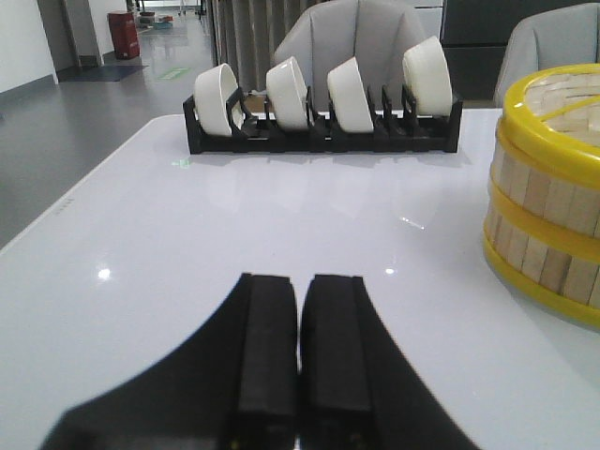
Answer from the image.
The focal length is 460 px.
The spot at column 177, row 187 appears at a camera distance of 0.602 m.
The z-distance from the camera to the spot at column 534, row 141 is 0.334 m.
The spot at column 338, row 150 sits 0.692 m from the camera.
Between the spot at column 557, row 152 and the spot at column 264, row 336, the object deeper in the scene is the spot at column 557, row 152.
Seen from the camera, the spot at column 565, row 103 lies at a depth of 0.354 m.
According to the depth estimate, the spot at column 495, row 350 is 0.333 m from the camera.
